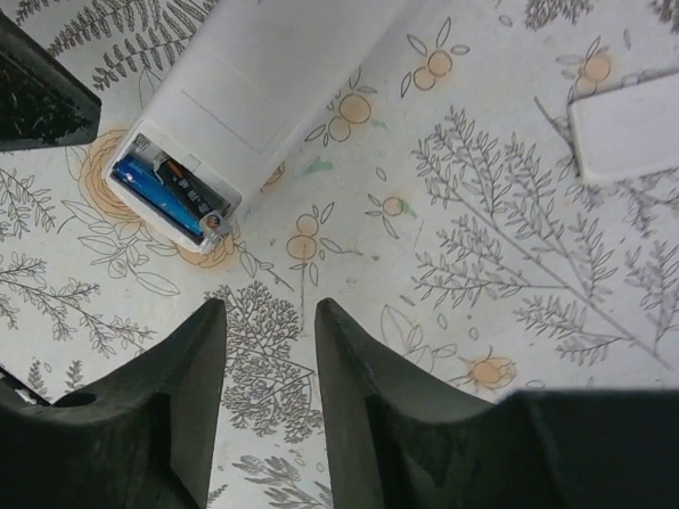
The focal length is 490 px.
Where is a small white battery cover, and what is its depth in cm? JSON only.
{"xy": [638, 123], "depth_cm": 18.9}
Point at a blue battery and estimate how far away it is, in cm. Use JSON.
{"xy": [153, 194], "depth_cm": 19.7}
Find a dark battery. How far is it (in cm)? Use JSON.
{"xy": [183, 174], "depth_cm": 19.3}
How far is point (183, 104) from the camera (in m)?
0.18
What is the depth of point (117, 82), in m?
0.20
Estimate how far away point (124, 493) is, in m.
0.06
